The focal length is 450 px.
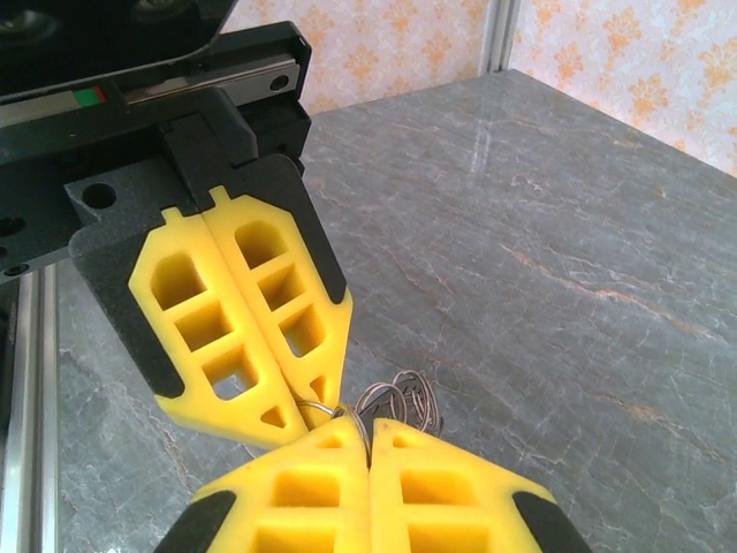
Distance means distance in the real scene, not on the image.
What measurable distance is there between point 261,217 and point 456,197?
1.338 feet

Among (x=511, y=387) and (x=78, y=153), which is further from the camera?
(x=511, y=387)

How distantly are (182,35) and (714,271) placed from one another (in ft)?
1.56

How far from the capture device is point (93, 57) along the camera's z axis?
0.273 ft

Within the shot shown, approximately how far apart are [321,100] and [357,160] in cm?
21.7

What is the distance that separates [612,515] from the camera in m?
0.26

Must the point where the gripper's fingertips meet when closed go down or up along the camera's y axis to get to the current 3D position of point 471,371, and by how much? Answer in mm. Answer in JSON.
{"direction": "down", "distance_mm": 38}

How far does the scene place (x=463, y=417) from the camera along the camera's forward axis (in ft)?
1.01

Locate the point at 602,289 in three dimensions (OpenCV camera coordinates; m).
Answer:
(0.201, 0.015, 0.391)

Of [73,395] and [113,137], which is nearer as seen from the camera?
[113,137]

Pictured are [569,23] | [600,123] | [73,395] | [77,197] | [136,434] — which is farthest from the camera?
[569,23]

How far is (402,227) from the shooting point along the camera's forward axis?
0.46 metres

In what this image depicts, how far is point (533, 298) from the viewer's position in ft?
1.26

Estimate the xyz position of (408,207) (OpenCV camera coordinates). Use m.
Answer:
(0.037, -0.069, 0.481)

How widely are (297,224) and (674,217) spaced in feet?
1.59

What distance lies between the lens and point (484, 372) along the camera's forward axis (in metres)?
0.33

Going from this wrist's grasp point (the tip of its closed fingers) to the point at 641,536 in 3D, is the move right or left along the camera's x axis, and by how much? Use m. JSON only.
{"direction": "right", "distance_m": 0.152}

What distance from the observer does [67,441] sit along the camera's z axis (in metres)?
0.30

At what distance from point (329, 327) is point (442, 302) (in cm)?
27.8

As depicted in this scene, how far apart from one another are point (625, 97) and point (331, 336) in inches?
26.56

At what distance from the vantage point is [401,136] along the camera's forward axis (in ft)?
1.96

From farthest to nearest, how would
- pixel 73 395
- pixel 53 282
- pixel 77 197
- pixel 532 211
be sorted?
pixel 532 211, pixel 53 282, pixel 73 395, pixel 77 197

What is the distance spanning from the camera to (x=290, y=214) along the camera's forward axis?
4.41 inches

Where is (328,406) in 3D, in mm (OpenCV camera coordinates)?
(-11, 33, 110)

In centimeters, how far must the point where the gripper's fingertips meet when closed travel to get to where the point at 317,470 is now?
2.4

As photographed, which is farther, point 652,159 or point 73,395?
point 652,159

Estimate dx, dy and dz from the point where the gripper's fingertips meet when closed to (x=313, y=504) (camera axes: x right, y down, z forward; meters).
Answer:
(-0.010, 0.003, -0.020)
